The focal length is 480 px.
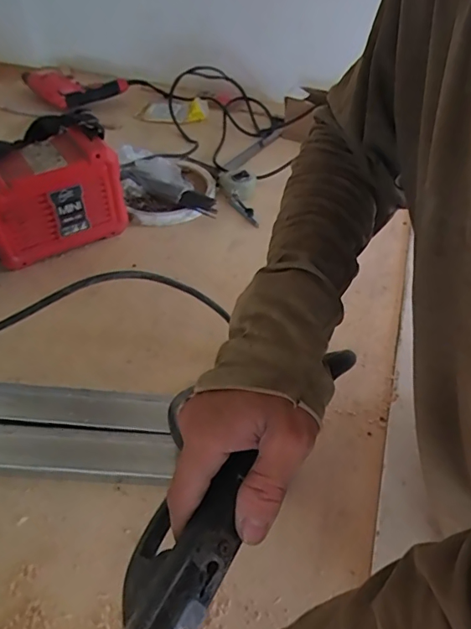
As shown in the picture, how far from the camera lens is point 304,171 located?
39.4cm

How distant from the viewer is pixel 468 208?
0.28 metres

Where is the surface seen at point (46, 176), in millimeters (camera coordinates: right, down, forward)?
(-283, -206, 719)

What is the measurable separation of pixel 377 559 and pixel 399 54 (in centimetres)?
44.5

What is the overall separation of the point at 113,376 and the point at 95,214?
0.31 metres

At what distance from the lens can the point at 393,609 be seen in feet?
0.84

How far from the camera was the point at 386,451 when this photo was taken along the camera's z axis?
21.98 inches

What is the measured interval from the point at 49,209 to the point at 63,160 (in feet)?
0.25

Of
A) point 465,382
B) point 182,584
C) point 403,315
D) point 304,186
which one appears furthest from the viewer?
point 403,315

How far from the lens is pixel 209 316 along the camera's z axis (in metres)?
0.70

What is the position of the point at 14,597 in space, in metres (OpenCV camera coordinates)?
(-0.210, 0.269, 0.457)

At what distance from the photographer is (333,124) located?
39.8 cm

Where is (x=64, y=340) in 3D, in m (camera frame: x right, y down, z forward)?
(-0.239, 0.037, 0.669)

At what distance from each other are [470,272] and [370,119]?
140mm

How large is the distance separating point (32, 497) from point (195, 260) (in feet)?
1.42

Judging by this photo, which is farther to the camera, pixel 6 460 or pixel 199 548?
pixel 6 460

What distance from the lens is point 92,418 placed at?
21.95 inches

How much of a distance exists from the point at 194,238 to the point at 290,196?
457 mm

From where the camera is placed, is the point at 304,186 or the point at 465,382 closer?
the point at 465,382

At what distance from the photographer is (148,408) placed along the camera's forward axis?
1.882 feet

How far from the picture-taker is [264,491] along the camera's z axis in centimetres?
25.4

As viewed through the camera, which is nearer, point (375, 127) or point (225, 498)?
point (225, 498)

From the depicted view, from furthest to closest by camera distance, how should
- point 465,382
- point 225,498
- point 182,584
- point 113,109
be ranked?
point 113,109, point 465,382, point 225,498, point 182,584
